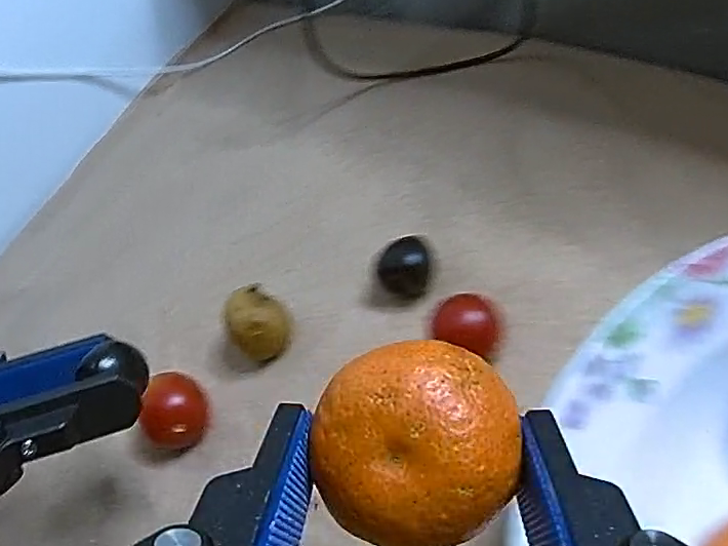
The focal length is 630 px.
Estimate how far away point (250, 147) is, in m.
0.348
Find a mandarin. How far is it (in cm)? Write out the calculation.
Position in the image: (413, 444)
Edges: (310, 456), (520, 440)
Apparent span = √((520 − 310)² + (456 − 440)²) = 211 px
Real span ≈ 3.7 cm
Depth = focal length × real span ÷ apparent span = 630 × 3.7 ÷ 211 = 11.0 cm
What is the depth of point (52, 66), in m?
0.384
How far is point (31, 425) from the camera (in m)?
0.154
